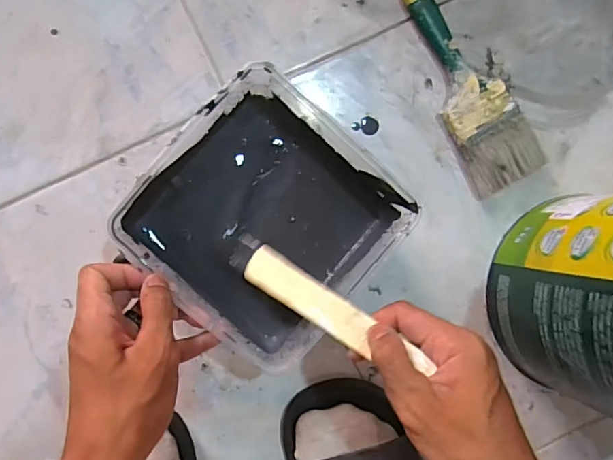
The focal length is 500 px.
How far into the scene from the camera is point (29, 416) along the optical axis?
384mm

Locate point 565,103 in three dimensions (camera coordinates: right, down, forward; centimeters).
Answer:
(23.2, -11.3, 46.4)

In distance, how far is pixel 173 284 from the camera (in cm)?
34.0

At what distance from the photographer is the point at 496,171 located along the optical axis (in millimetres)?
434

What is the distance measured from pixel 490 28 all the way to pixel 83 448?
44.6 cm

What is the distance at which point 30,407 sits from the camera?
384mm

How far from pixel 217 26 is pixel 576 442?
1.599 feet

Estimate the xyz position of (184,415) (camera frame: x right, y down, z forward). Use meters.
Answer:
(-0.102, 0.155, 0.407)

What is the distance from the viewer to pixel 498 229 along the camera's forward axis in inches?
17.95

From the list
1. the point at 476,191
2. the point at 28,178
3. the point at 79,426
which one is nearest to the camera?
the point at 79,426

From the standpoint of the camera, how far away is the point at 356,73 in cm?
42.9

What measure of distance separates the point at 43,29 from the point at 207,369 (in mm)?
309

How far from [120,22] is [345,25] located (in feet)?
0.618

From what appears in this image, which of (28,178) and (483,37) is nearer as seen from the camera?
(28,178)

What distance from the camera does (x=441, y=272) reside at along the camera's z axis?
0.447 m

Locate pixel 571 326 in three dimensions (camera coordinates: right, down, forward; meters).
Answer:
(0.179, 0.066, 0.351)

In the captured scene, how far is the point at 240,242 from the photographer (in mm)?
379

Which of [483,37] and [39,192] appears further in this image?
[483,37]

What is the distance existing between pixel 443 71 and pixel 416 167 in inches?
3.42

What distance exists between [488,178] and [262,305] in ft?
0.721

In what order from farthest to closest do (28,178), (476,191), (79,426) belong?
(476,191) > (28,178) > (79,426)

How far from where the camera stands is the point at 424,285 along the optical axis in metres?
0.445
